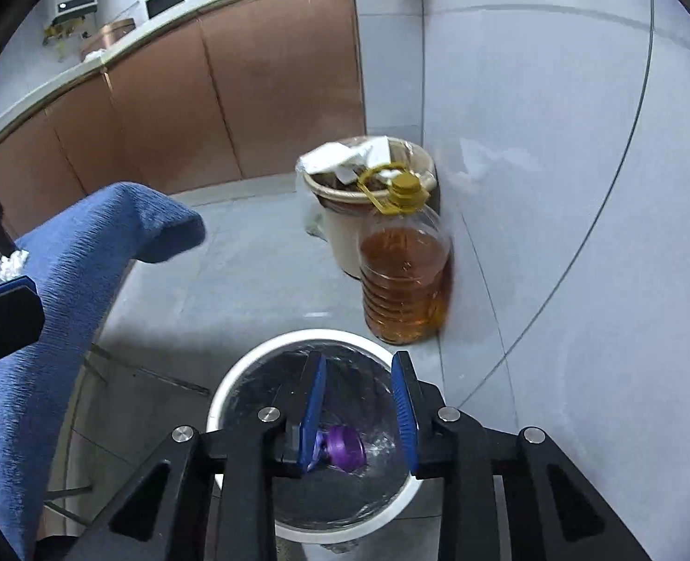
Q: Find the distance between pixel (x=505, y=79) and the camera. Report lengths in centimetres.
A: 18.4
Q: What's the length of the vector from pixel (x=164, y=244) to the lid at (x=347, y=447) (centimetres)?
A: 38.2
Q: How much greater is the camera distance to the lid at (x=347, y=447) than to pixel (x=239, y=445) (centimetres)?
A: 30.7
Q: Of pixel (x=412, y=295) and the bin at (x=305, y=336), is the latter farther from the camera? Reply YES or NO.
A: NO
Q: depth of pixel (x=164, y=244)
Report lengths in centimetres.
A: 32.9
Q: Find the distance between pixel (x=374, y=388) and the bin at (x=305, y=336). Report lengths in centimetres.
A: 11.5
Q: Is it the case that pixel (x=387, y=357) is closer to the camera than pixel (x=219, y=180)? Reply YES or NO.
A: YES
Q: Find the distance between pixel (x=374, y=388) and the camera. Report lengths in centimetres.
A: 35.4
